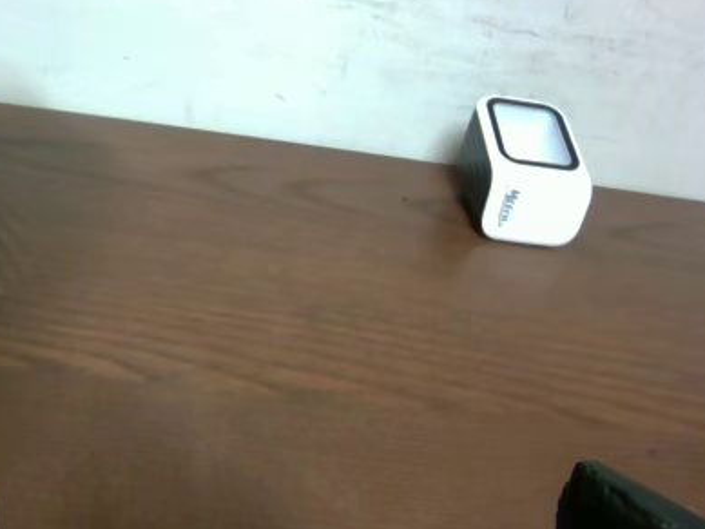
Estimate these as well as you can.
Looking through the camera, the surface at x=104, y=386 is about 0.291 metres away.
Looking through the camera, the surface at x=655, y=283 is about 0.517 metres away.
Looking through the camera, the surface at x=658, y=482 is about 0.334 metres away.
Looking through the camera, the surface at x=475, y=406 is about 0.347 metres away.
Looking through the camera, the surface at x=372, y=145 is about 0.606 metres away.
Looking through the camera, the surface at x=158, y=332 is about 0.333 metres away.
